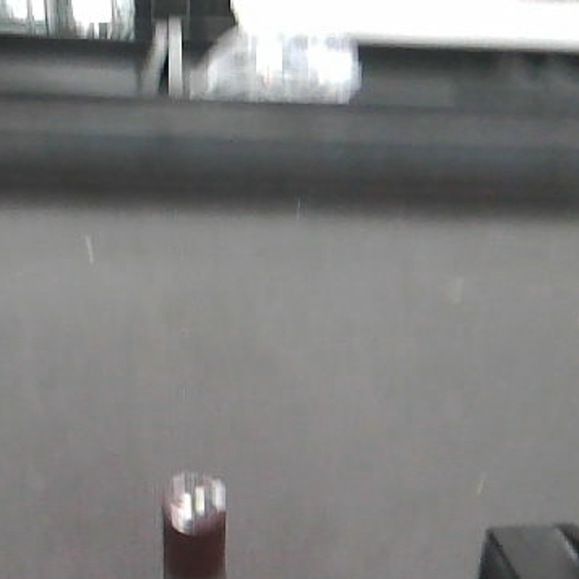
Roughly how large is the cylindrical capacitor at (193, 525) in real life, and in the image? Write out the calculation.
Physical size ≈ 4.9 cm
Edges: (193, 474), (193, 578)
Size in pixels = 578 - 474 = 104 px
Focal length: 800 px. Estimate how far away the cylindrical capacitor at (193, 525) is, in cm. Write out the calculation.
Depth = focal length × physical size / size in pixels = 800 × 4.9 / 104 = 37.7 cm
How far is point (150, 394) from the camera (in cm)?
51.7
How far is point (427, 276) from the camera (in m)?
0.678
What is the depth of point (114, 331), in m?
0.581
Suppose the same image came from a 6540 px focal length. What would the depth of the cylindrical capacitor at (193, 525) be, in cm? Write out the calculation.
Depth = focal length × physical size / size in pixels = 6540 × 4.9 / 104 = 308.1 cm
